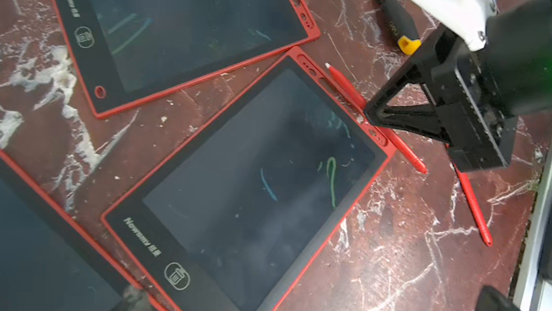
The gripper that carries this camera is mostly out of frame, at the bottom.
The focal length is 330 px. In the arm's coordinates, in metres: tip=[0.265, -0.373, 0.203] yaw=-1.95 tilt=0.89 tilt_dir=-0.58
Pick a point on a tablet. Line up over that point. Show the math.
Tablet: at (175, 16)
Spot straight below the gripper: (255, 276)
Error right in the picture ≈ -0.092 m
Error up in the picture ≈ 0.217 m
Picture right, in the arm's axes = (cos(yaw), sin(yaw)) = (cos(-1.95), sin(-1.95)) = (-0.370, -0.929)
Picture up, in the arm's axes = (-sin(yaw), cos(yaw)) = (0.929, -0.370)
Move = error right * picture right + error up * picture up = -0.092 * (-0.370, -0.929) + 0.217 * (0.929, -0.370) = (0.236, 0.005) m
Goal = tip + move = (0.265, -0.373) + (0.236, 0.005) = (0.501, -0.368) m
Length of the move = sqrt(0.236^2 + 0.005^2) = 0.236 m
Lined up before moving (within 0.02 m)? 0.236 >= 0.02, so no
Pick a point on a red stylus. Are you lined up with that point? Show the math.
Red stylus: at (340, 79)
Spot straight below the gripper: (255, 276)
Error right in the picture ≈ 0.077 m
Error up in the picture ≈ 0.175 m
Picture right, in the arm's axes = (cos(yaw), sin(yaw)) = (cos(-1.95), sin(-1.95)) = (-0.370, -0.929)
Picture up, in the arm's axes = (-sin(yaw), cos(yaw)) = (0.929, -0.370)
Move = error right * picture right + error up * picture up = 0.077 * (-0.370, -0.929) + 0.175 * (0.929, -0.370) = (0.134, -0.136) m
Goal = tip + move = (0.265, -0.373) + (0.134, -0.136) = (0.399, -0.509) m
Length of the move = sqrt(0.134^2 + (-0.136)^2) = 0.191 m
Lined up (within 0.02 m)? 0.191 >= 0.02, so no
